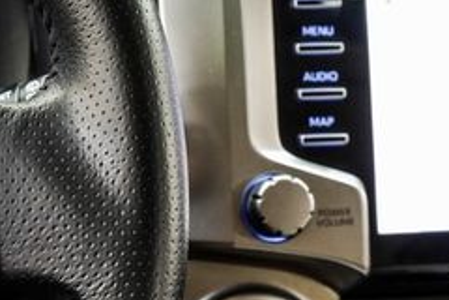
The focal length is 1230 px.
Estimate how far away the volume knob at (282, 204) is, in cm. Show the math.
Opposite edges: (240, 208), (315, 208)
Real span ≈ 2.8 cm
Span in pixels = 315 - 240 = 75 px
Distance = focal length × real span / span in pixels = 1230 × 2.8 / 75 = 45.9 cm
